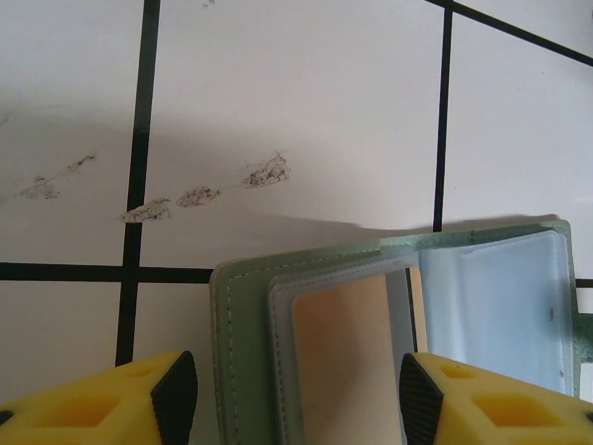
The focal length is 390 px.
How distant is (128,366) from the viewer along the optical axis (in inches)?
3.20

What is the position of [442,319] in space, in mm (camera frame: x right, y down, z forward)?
(51, 34, 136)

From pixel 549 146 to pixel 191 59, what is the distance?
149 millimetres

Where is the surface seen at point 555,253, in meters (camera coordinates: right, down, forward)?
(0.107, 0.013, 0.162)

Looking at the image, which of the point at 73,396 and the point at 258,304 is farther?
the point at 258,304

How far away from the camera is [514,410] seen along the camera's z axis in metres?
0.070

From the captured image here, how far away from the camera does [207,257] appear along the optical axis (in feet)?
0.346

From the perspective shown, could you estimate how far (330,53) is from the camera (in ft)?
0.401

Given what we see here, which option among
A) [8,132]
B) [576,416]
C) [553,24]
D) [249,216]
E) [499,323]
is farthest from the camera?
[553,24]

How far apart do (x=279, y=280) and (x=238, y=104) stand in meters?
0.050

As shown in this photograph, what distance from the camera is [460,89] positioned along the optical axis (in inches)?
5.71

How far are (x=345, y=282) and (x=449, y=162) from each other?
0.217 ft

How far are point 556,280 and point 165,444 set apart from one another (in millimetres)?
158

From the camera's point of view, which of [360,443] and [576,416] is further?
[360,443]

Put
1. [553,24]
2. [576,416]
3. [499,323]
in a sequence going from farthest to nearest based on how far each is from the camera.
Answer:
[553,24] > [499,323] > [576,416]

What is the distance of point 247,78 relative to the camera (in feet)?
0.364

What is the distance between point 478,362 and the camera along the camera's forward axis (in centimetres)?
13.8

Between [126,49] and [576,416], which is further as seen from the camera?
[126,49]

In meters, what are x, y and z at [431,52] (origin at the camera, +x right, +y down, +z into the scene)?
(0.048, -0.060, 0.139)

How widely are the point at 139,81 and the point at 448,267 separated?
114mm

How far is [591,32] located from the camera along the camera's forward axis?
0.179m

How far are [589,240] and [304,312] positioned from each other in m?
0.151

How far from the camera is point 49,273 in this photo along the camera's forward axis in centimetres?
9.0
